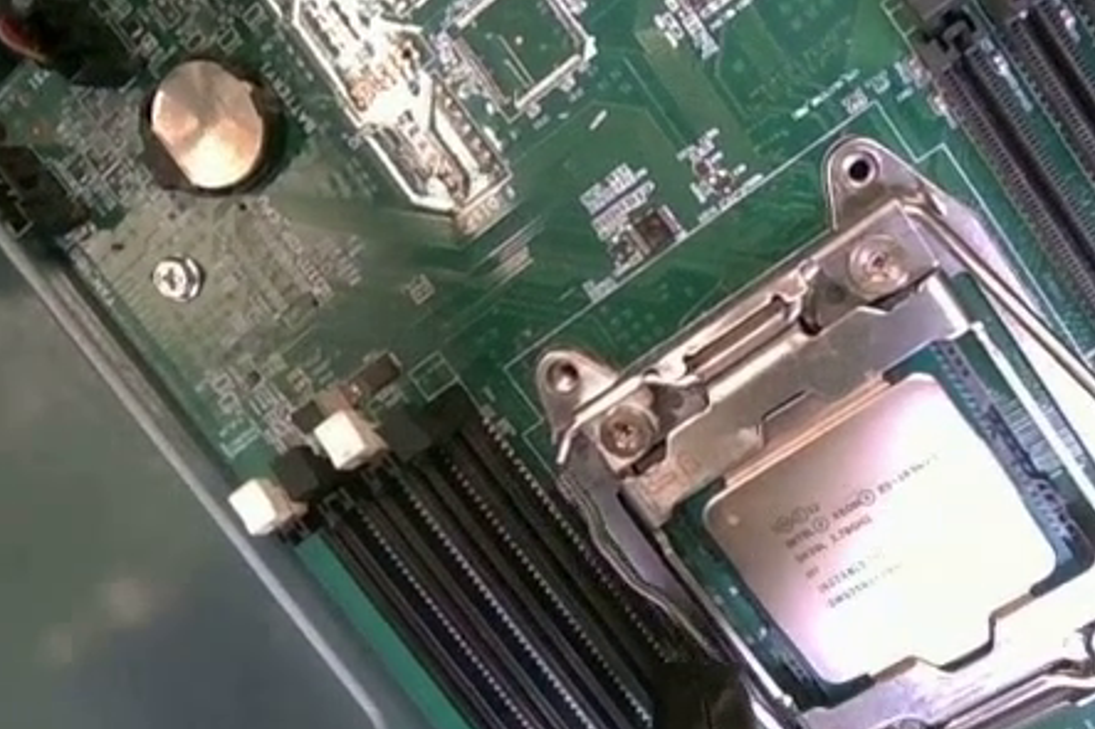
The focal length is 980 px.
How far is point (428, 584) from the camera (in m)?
0.172
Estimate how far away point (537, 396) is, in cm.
16.3
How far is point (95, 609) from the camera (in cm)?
14.3
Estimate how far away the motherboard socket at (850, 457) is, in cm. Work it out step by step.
Actual size ≈ 8.3 cm
Endpoints: (736, 299), (1036, 716)
Size in the image = √((1036 − 736)² + (716 − 299)²) = 514 px
Distance from the camera = focal length × actual size ÷ size in the image = 980 × 8.3 ÷ 514 = 15.8 cm
